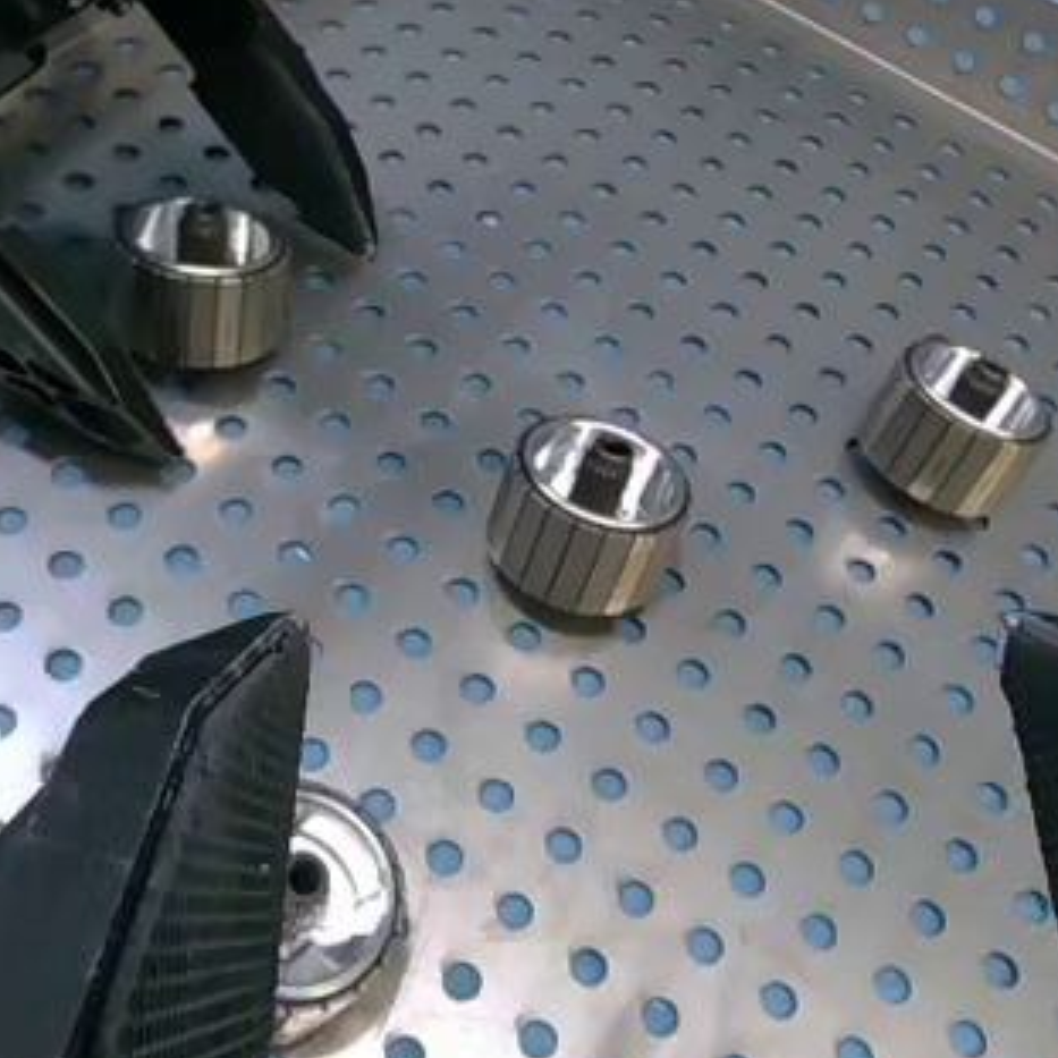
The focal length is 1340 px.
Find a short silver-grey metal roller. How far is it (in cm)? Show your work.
Position in the image: (209, 263)
Endpoints: (205, 202), (205, 369)
Size in the image = 369 − 202 = 167 px
True size ≈ 3.4 cm
Depth = focal length × true size / size in the image = 1340 × 3.4 / 167 = 27.3 cm
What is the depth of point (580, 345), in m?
0.301
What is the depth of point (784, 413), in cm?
30.1
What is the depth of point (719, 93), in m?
0.365
